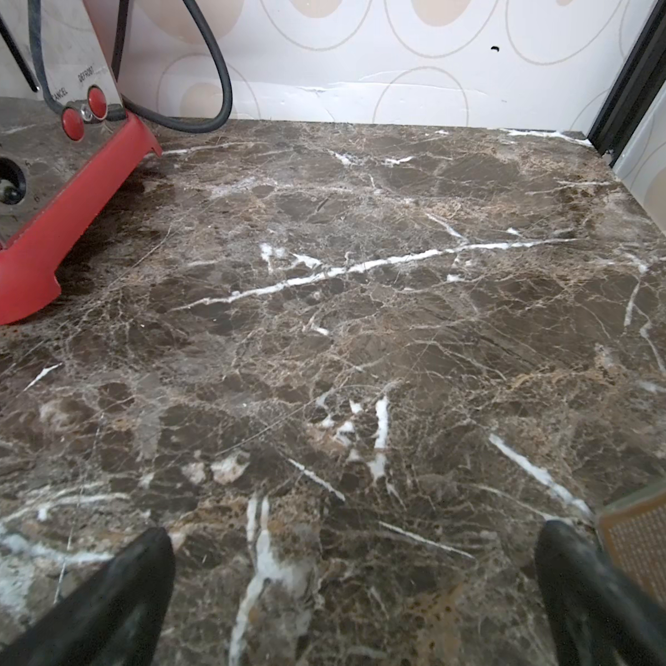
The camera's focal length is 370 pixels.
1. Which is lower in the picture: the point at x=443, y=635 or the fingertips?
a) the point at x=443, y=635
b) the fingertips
a
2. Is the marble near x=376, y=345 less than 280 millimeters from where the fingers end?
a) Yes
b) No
a
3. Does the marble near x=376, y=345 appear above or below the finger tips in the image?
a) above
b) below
a
